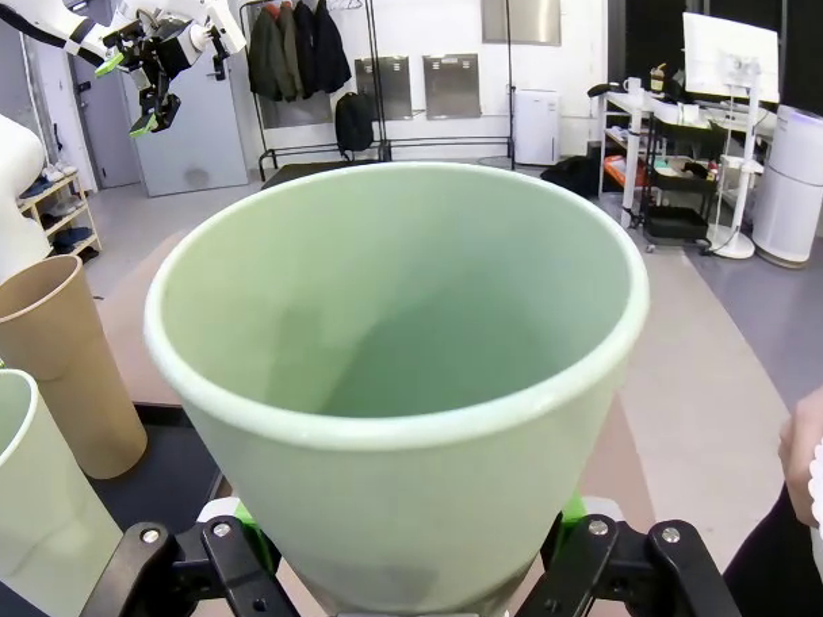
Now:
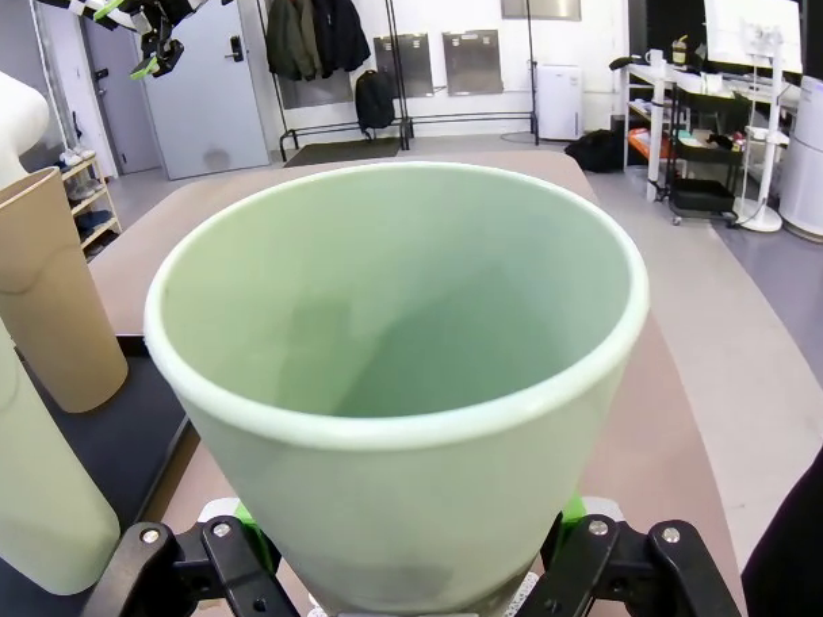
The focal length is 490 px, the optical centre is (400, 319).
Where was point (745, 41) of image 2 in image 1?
[723, 71]
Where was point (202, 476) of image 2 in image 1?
hidden
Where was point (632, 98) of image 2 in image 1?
[609, 125]
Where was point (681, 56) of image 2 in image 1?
[659, 83]
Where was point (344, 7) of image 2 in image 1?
[327, 28]
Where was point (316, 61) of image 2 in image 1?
[297, 82]
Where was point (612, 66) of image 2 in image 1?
[590, 93]
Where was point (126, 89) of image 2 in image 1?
[108, 104]
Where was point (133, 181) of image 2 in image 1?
[112, 197]
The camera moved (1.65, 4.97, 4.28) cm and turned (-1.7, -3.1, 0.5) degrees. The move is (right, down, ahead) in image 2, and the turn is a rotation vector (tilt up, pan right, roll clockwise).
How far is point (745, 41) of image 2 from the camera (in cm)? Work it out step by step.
Same point in image 1: (723, 71)
Lens distortion: too large to triangulate
Depth by eye: about 166.3 cm
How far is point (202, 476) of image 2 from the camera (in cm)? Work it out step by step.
Same point in image 1: hidden, so can't triangulate
Depth by eye: about 24.4 cm
